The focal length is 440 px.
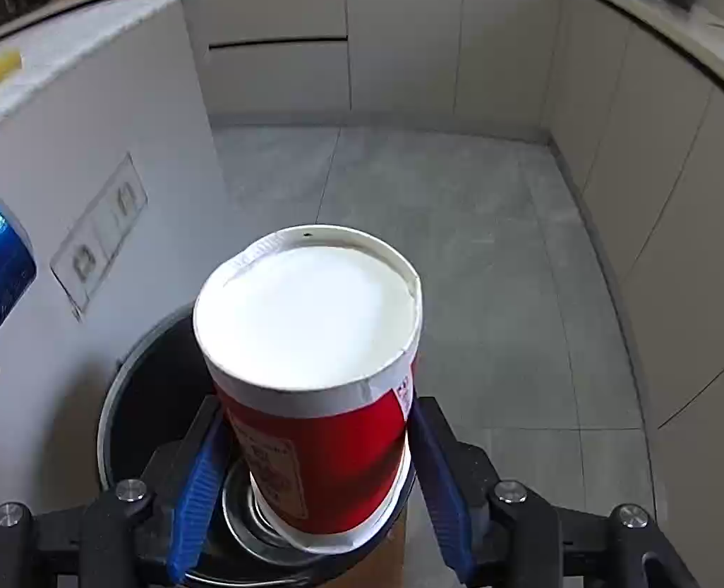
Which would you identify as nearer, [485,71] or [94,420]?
[94,420]

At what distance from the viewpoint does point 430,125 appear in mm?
1763

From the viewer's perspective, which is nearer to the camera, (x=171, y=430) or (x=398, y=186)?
(x=171, y=430)

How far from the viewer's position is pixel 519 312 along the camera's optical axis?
117.9cm

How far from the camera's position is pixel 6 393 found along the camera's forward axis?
271mm

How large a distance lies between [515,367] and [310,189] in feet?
3.05

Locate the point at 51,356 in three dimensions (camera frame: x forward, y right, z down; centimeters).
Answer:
(33.9, -29.8, 6.1)

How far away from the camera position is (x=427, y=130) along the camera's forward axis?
1.78 metres

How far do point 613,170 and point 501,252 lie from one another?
45.6 cm

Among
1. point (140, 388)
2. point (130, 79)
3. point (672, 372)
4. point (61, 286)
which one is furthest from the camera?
point (672, 372)

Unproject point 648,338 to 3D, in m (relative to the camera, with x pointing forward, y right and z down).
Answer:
(0.949, 0.751, 0.114)

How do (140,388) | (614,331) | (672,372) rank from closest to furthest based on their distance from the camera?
(140,388) → (672,372) → (614,331)

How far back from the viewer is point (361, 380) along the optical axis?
8.5cm

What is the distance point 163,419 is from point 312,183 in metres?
1.30

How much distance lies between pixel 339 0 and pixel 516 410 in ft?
4.88

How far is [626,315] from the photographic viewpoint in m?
1.07

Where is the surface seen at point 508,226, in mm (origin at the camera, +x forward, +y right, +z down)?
(1402, 499, -226)

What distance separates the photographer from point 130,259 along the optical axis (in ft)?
1.58

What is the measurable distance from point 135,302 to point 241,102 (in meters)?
1.52

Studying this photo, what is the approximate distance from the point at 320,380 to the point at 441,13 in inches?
66.24

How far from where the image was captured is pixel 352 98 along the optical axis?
66.65 inches

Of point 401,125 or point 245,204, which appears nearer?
point 245,204

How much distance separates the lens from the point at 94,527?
2.31 inches
